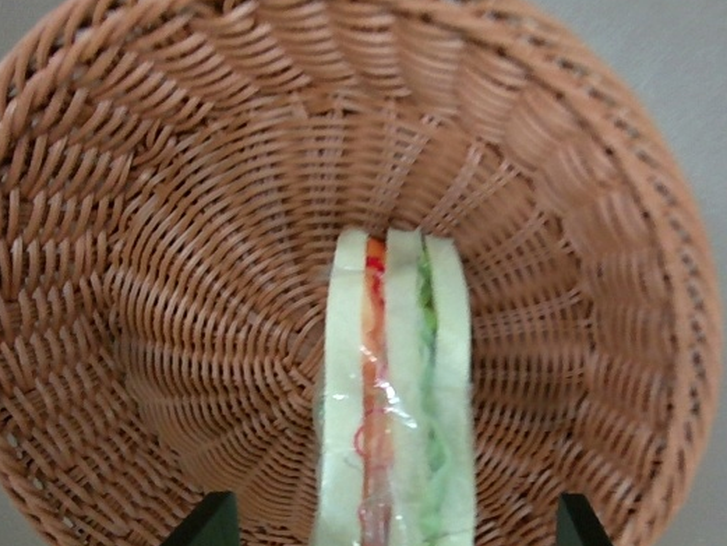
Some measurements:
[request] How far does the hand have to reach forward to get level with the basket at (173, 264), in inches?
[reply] roughly 3.3 in
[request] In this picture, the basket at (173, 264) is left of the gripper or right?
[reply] left
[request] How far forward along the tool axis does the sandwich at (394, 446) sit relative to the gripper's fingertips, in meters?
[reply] roughly 0.008 m
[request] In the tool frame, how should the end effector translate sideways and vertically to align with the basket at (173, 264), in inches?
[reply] left: 4.1 in and up: 2.6 in
